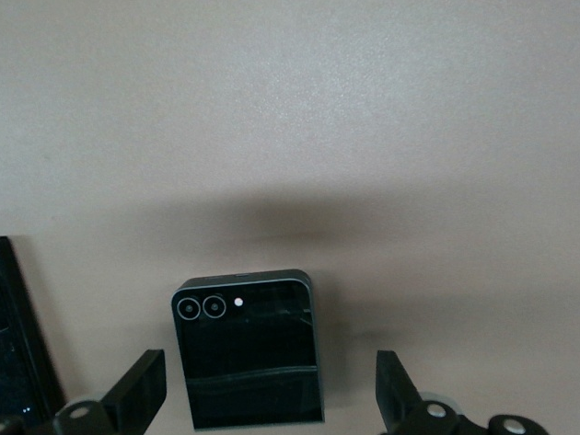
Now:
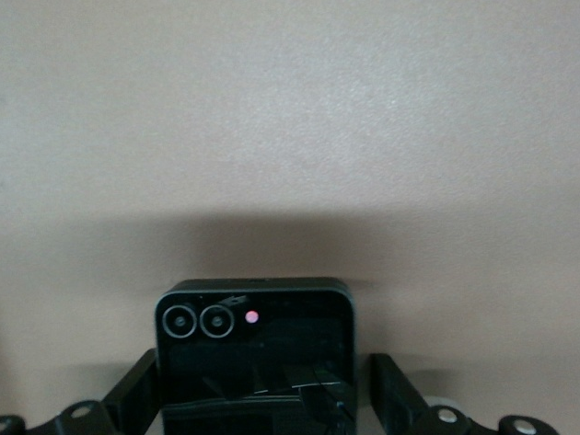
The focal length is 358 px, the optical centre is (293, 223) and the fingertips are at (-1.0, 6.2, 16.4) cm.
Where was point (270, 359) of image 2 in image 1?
[254, 332]
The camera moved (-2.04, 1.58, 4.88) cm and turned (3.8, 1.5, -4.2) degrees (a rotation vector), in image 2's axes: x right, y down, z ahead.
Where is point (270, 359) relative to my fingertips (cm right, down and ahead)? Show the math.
Match in image 1: (254, 332)
Lens distortion: small
Corrected for the turn = (254, 332) rotated by (-3.8, -1.5, 4.2) degrees = (235, 355)
Shift in x = 235 - 270 = -35 px
Pixels from centre = 235 - 293 = -58 px
Depth = (focal length × move right - pixels from centre × move ahead) / shift = (358 × (-2.04) - (-58) × 4.88) / (-35) = (-730.32 - (-283.04)) / (-35) = -447.28 / (-35) = 12.8 cm
Right of the camera = (x - centre x) × depth / focal length = (270 - 293) × 12.8 / 358 = -0.8 cm
Down from the camera = (y - centre y) × depth / focal length = (359 - 223) × 12.8 / 358 = 4.9 cm
Offset = (right, down, depth) - fingertips = (-0.8, 4.9, 12.8) - (-1.0, 6.2, 16.4) = (0.2, -1.3, -3.6) cm
Between the fingers? maybe
